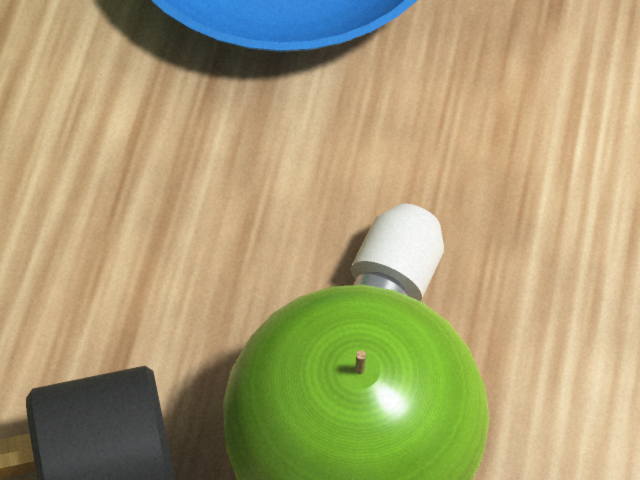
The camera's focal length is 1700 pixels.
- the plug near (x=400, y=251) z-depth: 0.516 metres
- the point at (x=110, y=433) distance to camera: 0.467 metres
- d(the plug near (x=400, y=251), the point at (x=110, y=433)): 0.108 metres
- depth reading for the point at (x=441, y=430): 0.451 metres
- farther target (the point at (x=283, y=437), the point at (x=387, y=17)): the point at (x=387, y=17)
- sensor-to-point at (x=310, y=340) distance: 0.456 metres
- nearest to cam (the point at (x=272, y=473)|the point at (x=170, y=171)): the point at (x=272, y=473)
